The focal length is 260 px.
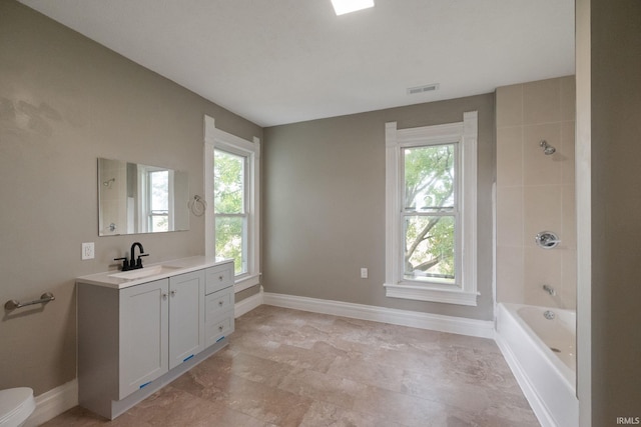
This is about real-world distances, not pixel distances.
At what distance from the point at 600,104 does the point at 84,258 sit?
308 cm

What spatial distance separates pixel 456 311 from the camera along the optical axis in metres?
2.91

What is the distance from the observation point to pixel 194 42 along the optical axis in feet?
6.38

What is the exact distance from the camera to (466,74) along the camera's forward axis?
238cm

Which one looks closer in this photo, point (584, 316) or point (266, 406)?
point (584, 316)

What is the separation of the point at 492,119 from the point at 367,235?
188 cm

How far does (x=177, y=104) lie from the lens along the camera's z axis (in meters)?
2.57

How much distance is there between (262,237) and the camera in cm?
389

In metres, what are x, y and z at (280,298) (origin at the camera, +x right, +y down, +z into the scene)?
(-0.58, 1.24, 3.74)

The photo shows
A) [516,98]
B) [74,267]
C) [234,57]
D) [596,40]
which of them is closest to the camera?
[596,40]

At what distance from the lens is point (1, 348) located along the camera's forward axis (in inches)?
58.8

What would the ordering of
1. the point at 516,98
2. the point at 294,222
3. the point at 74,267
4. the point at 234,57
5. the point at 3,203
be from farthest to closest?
the point at 294,222
the point at 516,98
the point at 234,57
the point at 74,267
the point at 3,203

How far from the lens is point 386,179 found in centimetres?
318

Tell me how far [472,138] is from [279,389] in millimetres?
3069

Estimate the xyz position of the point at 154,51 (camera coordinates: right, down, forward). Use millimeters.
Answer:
(-1327, -1299, 2053)

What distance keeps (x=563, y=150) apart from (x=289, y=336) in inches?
130

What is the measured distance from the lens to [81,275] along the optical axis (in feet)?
6.05

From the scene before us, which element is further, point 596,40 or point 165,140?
point 165,140

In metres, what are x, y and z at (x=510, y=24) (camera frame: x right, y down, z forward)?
(1.29, -1.29, 1.74)

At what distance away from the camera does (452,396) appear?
188cm

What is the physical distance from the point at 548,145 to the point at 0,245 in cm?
423

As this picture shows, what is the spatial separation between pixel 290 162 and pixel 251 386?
2.70 m
